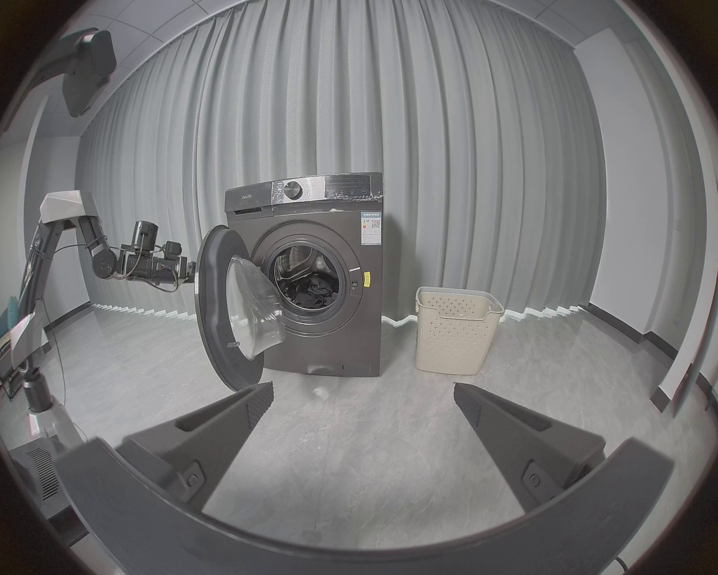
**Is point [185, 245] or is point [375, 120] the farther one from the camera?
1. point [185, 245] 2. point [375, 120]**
1. point [185, 245]

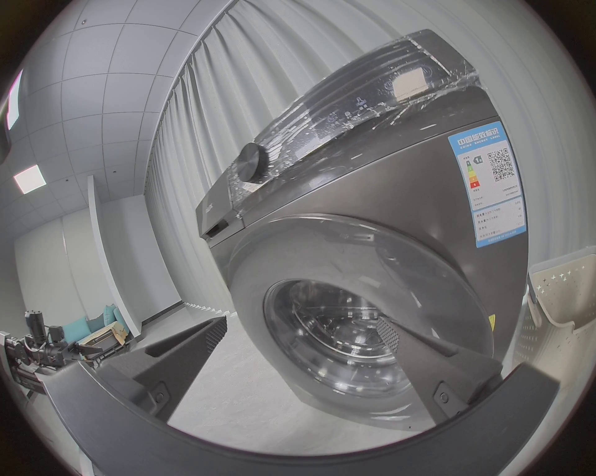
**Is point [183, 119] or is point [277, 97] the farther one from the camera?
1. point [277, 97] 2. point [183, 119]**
2. point [183, 119]

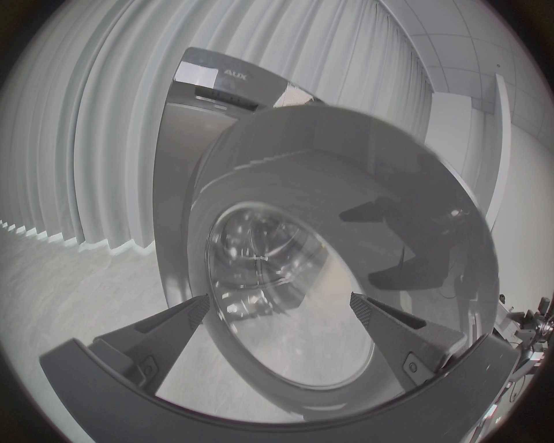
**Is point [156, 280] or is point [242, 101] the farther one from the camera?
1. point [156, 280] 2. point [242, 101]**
1. point [156, 280]

